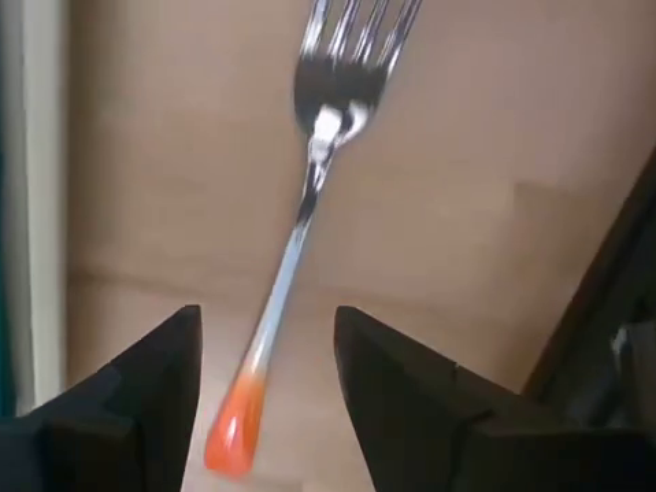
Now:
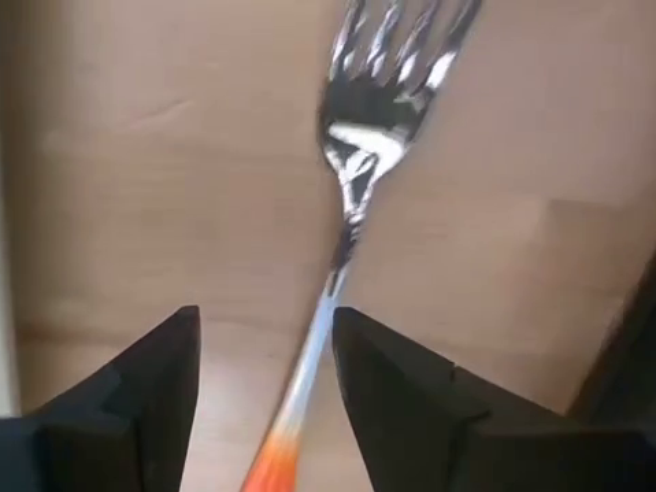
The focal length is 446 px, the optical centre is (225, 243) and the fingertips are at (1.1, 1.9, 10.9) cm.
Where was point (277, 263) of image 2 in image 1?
[254, 215]
